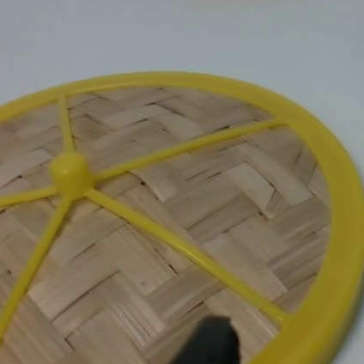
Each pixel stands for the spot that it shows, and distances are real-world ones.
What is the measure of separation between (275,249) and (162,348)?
0.182 ft

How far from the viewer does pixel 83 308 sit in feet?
0.88

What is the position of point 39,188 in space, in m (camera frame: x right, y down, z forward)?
(-0.055, 0.002, 0.314)

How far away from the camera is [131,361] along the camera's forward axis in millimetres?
252

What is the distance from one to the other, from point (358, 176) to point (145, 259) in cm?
10.7

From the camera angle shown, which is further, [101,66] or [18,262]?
[101,66]

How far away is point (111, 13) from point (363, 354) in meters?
0.28

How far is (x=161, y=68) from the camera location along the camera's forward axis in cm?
41.8

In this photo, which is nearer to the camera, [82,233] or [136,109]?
[82,233]

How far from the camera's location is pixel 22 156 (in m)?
0.34

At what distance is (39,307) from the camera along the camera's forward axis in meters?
0.27

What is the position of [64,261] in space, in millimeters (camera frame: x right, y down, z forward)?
(-41, 28, 284)

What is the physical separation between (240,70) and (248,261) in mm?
156

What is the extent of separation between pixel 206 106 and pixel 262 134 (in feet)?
0.11

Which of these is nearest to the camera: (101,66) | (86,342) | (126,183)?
(86,342)

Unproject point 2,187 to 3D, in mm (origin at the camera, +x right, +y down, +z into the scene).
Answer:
(-70, 2, 322)

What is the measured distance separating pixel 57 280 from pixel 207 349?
183 mm

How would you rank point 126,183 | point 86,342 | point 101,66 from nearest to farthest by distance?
point 86,342, point 126,183, point 101,66

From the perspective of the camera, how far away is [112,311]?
26.5cm

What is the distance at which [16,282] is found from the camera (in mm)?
282

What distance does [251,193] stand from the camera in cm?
29.9

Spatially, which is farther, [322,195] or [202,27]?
[202,27]

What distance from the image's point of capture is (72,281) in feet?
0.91
